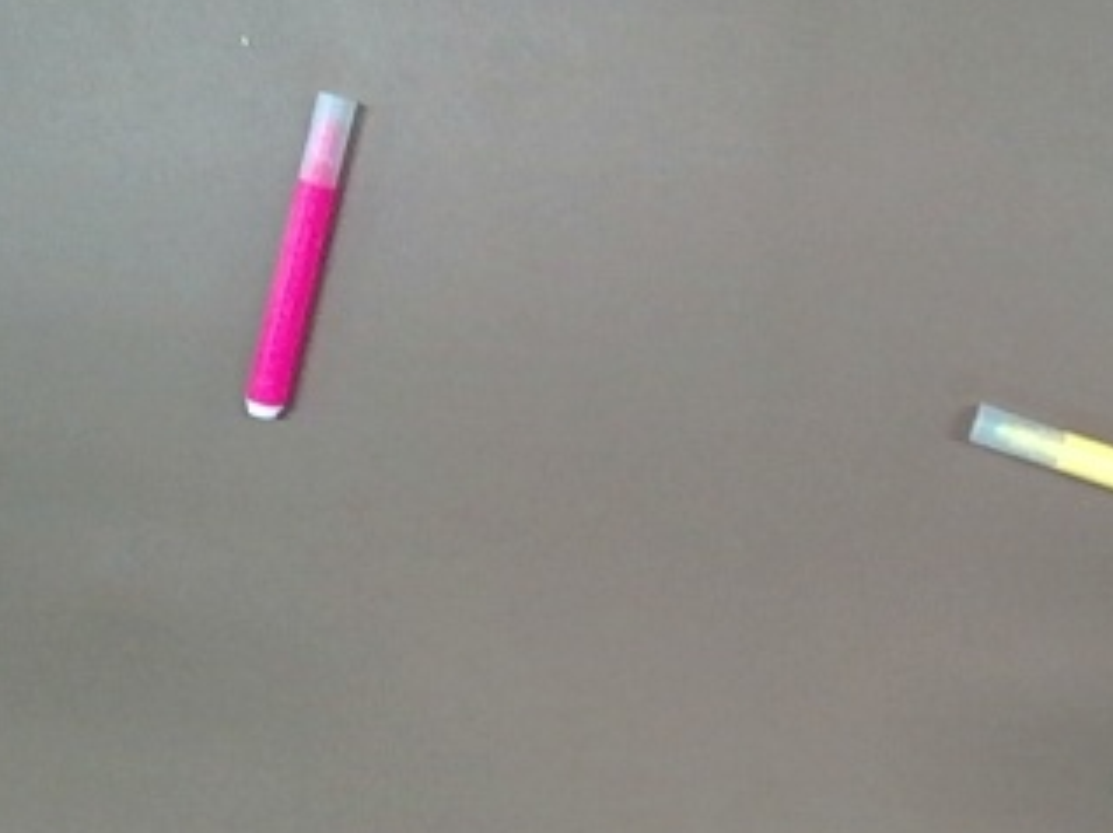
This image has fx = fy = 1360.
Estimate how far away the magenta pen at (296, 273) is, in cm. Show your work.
Physical span ≈ 13.4 cm
Edges: (262, 418), (339, 95)
Span in pixels = √((339 − 262)² + (418 − 95)²) = 332 px
Distance = focal length × physical span / span in pixels = 1360 × 13.4 / 332 = 54.9 cm
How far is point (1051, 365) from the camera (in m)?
0.536
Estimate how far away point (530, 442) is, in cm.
55.6
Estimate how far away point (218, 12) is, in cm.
53.8
